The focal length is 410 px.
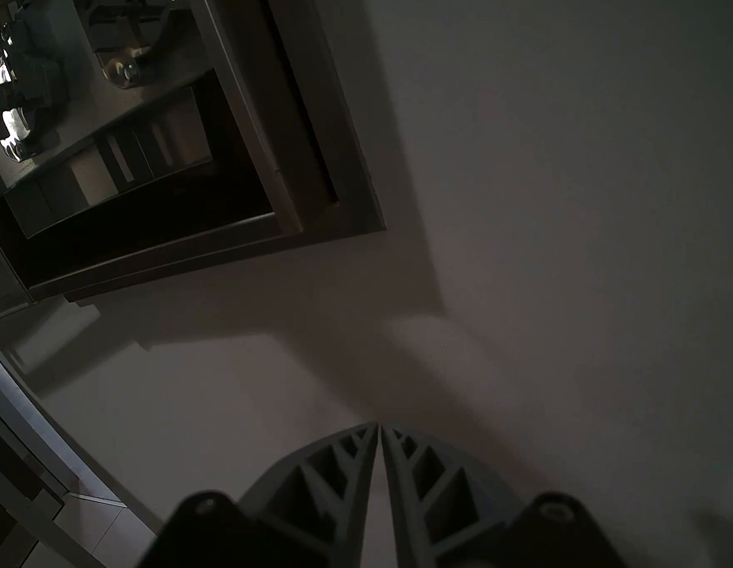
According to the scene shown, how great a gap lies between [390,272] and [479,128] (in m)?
0.107

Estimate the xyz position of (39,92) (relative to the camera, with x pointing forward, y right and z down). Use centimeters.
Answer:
(22.4, -20.3, -12.1)

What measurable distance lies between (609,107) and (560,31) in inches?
1.78

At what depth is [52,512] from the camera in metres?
1.570

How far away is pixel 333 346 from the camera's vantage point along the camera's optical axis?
325 millimetres

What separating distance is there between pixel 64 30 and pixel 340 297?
0.804 feet

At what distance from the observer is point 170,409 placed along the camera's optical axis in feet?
1.449

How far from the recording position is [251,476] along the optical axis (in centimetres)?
46.6

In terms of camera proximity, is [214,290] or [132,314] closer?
[214,290]

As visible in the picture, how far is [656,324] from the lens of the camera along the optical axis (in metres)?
0.238

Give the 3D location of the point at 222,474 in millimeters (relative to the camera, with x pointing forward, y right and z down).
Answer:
(487, -185, 239)

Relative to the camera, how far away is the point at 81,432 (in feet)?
1.808

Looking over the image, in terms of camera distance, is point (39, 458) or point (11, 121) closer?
point (11, 121)

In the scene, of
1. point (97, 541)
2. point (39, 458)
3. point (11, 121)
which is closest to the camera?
point (11, 121)

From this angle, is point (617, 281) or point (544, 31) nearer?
point (544, 31)

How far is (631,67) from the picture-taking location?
0.597 feet

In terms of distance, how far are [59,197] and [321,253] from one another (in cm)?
19.4

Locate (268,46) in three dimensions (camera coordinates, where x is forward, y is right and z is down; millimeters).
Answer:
(213, -53, -127)

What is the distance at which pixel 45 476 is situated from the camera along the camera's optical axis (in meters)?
1.604

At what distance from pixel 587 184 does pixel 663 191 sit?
4.2 cm

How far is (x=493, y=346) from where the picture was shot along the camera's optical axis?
0.923 ft

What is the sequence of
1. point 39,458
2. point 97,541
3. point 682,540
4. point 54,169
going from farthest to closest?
point 39,458 > point 97,541 > point 682,540 > point 54,169

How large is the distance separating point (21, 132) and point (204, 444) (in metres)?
0.368
